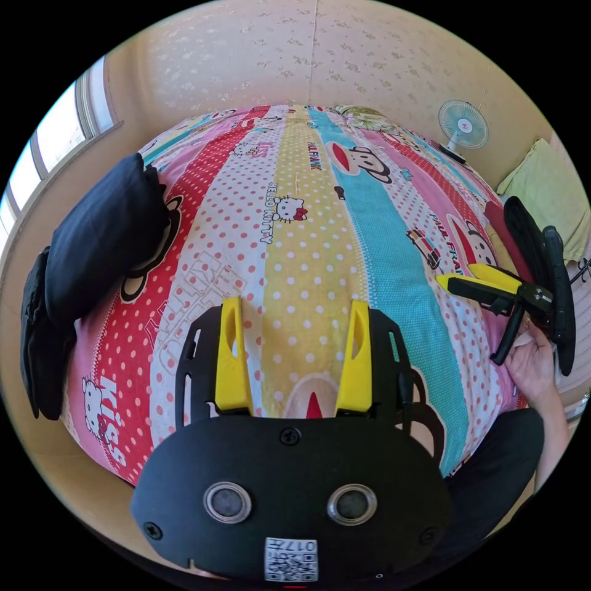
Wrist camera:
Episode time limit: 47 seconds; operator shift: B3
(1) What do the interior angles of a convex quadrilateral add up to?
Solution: The interior angles of a convex quadrilateral add up to 360 degrees.
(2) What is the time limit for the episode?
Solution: 47 seconds
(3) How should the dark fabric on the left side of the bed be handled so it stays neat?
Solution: Grip it gently by a folded edge and lift it slowly so that it doesn't come unfolded.
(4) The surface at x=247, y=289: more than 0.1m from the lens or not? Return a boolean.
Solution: True
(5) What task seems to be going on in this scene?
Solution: Someone appears to be using hand-held grippers to fold or tidy dark clothes on a bed.
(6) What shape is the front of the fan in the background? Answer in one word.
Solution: Round
